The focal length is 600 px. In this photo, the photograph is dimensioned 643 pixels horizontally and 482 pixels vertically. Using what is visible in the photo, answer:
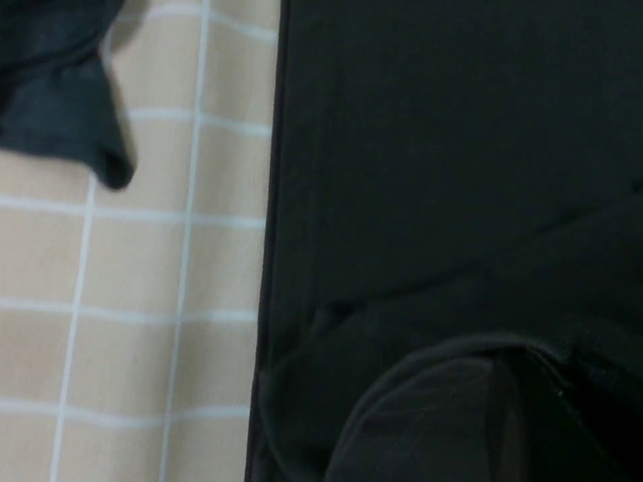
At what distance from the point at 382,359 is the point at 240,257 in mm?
77

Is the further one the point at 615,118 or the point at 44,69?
the point at 615,118

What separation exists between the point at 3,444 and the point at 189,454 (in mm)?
76

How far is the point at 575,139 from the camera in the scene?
0.29 meters

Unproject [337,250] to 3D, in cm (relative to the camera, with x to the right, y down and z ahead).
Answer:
(0.7, 0.4, 26.9)

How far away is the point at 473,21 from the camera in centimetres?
27.8

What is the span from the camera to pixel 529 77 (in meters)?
0.28

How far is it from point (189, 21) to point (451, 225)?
0.14m

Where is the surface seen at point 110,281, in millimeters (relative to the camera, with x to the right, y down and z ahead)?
(-89, 17, 255)

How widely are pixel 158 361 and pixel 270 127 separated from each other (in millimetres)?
112

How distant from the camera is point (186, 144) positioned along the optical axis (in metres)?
0.26

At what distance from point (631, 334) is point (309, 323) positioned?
14.8 centimetres

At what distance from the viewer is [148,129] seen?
257 millimetres

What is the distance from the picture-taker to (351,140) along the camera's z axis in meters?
0.27

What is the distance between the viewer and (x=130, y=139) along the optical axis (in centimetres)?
25.6

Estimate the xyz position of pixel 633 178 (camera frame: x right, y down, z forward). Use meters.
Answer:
(0.147, -0.029, 0.288)

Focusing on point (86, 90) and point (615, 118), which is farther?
point (615, 118)

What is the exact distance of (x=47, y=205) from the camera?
251mm

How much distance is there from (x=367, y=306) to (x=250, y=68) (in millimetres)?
116

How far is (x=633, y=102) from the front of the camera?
0.29 m
